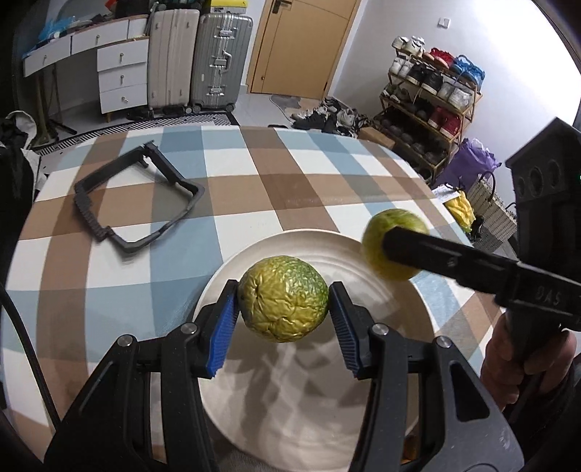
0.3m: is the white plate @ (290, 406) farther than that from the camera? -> no
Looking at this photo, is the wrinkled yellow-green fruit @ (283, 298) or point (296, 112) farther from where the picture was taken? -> point (296, 112)
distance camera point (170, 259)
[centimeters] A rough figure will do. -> 17
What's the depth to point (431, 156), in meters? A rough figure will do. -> 1.18
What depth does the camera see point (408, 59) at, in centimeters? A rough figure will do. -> 105
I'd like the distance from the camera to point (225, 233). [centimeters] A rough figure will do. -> 20
